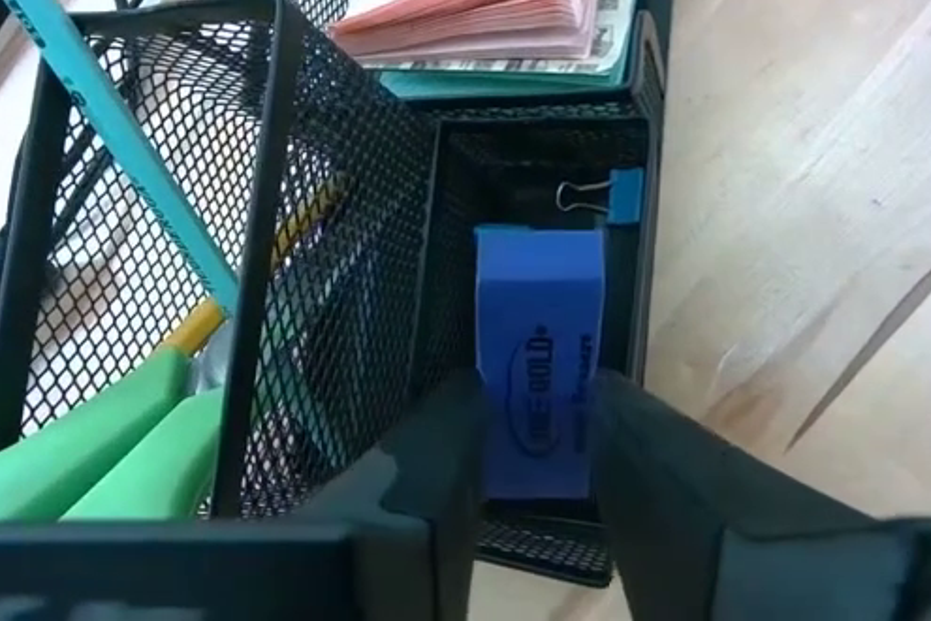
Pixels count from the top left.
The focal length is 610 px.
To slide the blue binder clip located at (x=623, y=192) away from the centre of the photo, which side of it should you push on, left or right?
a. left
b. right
a. left

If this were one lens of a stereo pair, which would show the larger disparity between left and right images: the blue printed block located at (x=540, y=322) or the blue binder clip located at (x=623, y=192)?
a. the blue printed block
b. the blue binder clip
a. the blue printed block

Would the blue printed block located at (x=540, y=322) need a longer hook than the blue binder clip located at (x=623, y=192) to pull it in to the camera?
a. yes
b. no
b. no

